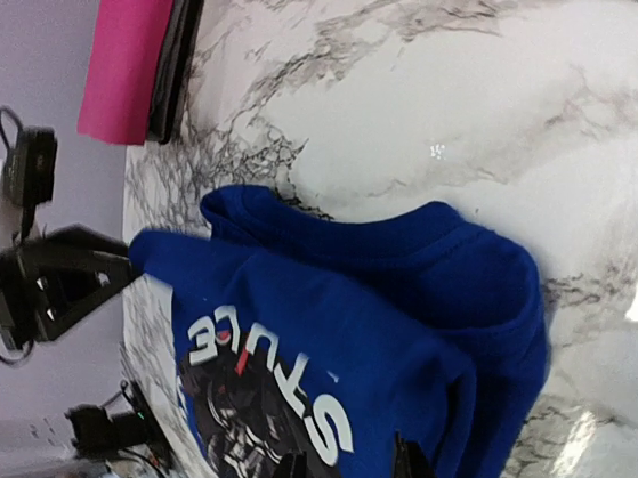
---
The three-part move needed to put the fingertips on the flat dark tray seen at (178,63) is 6.4 inches to the left, 5.1 inches up and 13.8 inches forward.
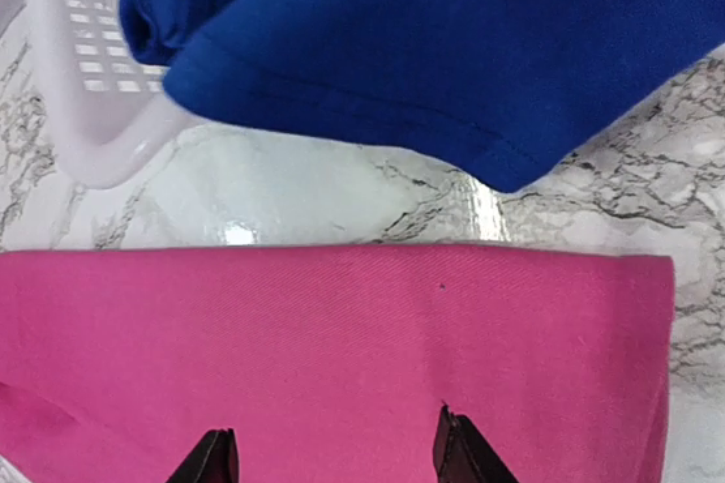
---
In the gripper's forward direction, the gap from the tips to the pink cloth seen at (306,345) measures 3.8 inches.
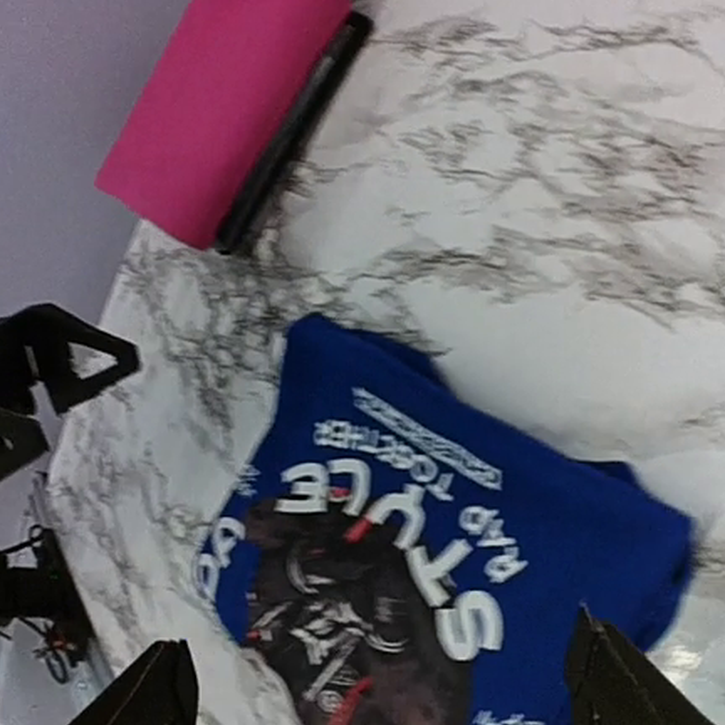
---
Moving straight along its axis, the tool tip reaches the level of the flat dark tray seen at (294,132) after 16.6 inches.
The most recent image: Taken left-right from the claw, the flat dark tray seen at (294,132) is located 2.1 inches to the left.
